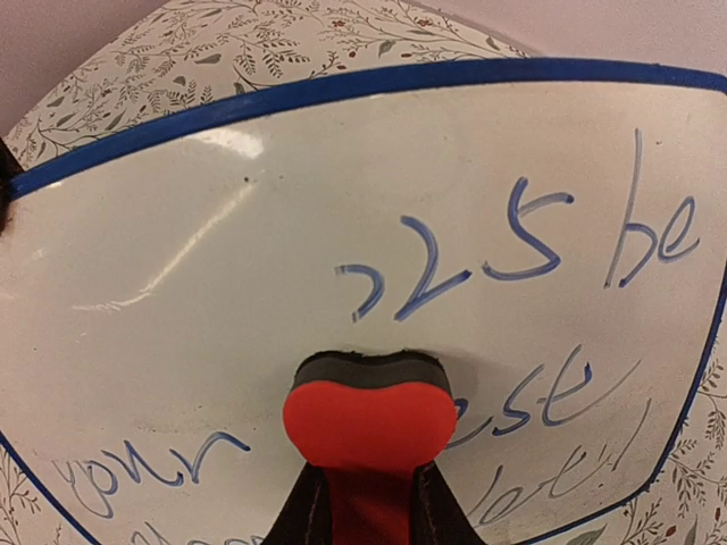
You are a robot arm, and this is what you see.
Of the two, pixel <291, 451> and pixel <109, 229>, the one nearest the camera is pixel <109, 229>.
The range from the camera to pixel <31, 320> is 82 mm.
The segment joining pixel <38, 374> and pixel <382, 232> has a length of 114 mm.
From the lens, pixel <77, 405> is about 94 mm away.
From the viewpoint of this photo, pixel <27, 273> is 76 mm away.
Pixel <382, 232> lies at roughly 82 mm from the camera.
From pixel <31, 320> to pixel <27, 273> it is 16 mm.
In this image, the depth of pixel <38, 374> is roughly 88 mm.
